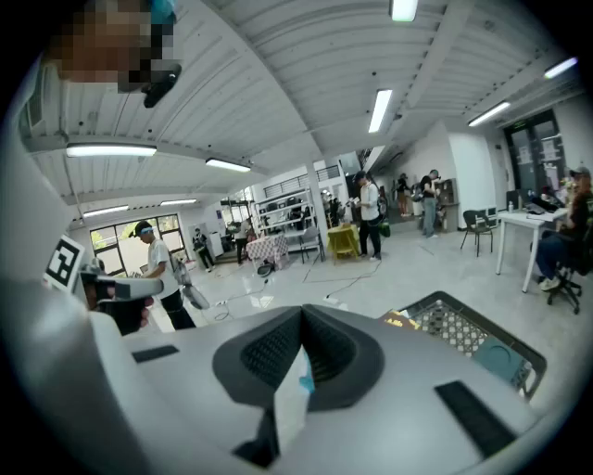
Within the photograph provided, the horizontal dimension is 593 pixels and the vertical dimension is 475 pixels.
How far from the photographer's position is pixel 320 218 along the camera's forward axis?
3677mm

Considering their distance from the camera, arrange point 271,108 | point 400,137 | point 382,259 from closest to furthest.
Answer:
point 271,108, point 382,259, point 400,137

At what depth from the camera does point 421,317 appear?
1.445 ft

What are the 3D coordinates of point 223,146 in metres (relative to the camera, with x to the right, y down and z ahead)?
(-1.561, -1.795, 2.319)

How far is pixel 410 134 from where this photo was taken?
284.8cm

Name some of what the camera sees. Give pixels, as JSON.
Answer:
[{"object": "white sheet", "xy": [291, 407]}]

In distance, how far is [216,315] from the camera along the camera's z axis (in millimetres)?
1822

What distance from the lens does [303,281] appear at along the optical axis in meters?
2.389

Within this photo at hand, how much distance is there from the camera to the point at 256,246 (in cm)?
323.5

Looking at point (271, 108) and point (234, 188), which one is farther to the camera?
point (234, 188)

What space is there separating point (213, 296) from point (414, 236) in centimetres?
473.4

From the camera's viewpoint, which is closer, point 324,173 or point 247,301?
point 247,301

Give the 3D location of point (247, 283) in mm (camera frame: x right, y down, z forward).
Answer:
(-1129, 999, 2753)

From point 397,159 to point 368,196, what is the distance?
336.3 cm

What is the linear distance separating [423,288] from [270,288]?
7.608 ft

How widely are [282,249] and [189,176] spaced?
122.27 inches

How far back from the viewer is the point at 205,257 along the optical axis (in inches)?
173.48

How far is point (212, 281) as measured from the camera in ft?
10.584
